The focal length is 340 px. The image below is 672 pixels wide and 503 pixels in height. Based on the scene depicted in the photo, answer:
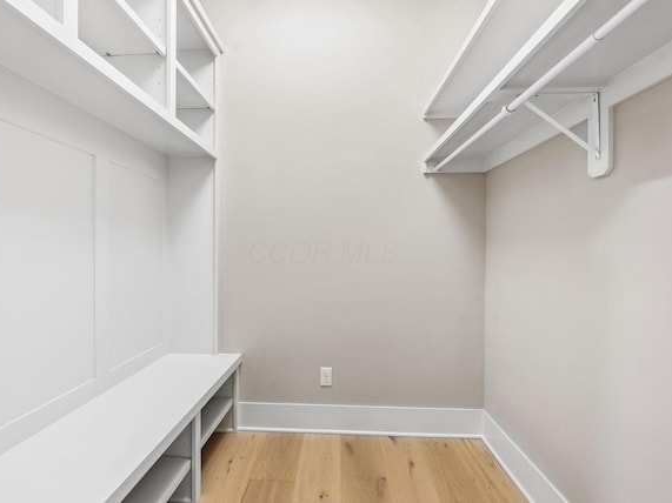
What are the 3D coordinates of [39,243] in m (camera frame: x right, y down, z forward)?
(-1.01, -0.03, 1.11)

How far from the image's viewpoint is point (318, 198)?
6.71ft

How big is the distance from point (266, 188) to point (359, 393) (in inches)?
54.0

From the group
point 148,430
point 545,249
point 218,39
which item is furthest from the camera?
point 218,39

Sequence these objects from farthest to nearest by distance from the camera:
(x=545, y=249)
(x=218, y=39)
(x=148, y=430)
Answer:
(x=218, y=39) > (x=545, y=249) > (x=148, y=430)

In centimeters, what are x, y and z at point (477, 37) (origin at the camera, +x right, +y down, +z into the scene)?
(51, -78, 125)

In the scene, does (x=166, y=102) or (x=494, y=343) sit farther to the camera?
(x=494, y=343)

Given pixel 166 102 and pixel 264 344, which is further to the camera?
pixel 264 344

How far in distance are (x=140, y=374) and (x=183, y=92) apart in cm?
151

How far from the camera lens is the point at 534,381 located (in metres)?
1.56

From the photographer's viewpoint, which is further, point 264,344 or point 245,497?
point 264,344

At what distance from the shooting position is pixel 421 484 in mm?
1621

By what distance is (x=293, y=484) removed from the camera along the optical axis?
5.20ft

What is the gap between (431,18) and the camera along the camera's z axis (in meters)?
2.03

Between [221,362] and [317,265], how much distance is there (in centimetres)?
78

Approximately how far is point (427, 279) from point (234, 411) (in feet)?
4.66

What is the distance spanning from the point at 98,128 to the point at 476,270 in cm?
205

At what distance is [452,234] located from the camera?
2.06 meters

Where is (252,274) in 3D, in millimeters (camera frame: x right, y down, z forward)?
(-517, 141, 2058)

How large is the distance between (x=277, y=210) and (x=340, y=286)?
600mm

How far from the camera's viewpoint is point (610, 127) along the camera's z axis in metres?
1.12

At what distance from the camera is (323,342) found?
2067mm

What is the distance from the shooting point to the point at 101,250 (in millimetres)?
1405
